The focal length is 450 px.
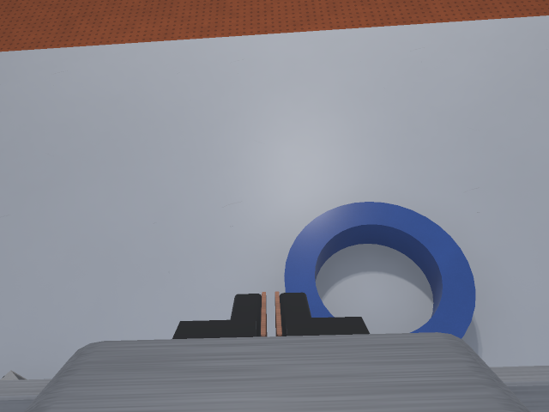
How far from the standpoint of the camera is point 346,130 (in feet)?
1.253

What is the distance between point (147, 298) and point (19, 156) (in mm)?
190

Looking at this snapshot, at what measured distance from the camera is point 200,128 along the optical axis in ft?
1.291

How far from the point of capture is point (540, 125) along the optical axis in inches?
14.69

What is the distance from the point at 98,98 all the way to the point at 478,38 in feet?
1.237

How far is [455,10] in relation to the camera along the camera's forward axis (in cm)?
171.9

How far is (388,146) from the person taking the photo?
36.9 centimetres

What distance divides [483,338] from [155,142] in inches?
11.34

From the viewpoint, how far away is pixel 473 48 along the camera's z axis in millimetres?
440

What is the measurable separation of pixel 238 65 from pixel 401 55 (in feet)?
0.525

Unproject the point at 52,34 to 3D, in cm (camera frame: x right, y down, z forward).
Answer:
(-87.2, -67.3, 177.1)

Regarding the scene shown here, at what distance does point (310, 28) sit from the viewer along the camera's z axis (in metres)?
1.699

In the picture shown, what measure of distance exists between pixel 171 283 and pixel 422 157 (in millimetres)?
216

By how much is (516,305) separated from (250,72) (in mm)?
303

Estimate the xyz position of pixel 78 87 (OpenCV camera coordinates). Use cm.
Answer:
(-19.0, -11.5, 43.8)

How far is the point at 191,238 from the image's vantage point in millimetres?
325

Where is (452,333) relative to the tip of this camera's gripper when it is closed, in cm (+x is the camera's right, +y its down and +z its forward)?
(10.0, 3.8, 12.3)

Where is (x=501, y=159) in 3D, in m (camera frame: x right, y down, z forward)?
(0.179, -0.037, 0.354)

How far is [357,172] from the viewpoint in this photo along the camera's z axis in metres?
0.353
